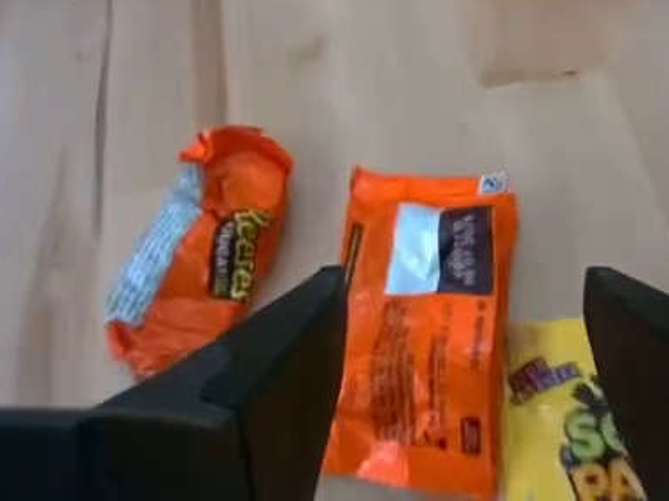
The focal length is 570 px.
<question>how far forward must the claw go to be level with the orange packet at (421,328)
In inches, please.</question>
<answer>1.1</answer>
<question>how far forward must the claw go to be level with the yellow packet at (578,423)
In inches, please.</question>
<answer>0.5</answer>
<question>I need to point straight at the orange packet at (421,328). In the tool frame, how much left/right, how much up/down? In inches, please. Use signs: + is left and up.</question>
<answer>0.4, -1.1</answer>
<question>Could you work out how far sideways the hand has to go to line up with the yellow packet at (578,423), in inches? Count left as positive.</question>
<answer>-1.1</answer>
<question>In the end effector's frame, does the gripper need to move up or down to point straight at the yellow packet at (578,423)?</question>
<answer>down</answer>
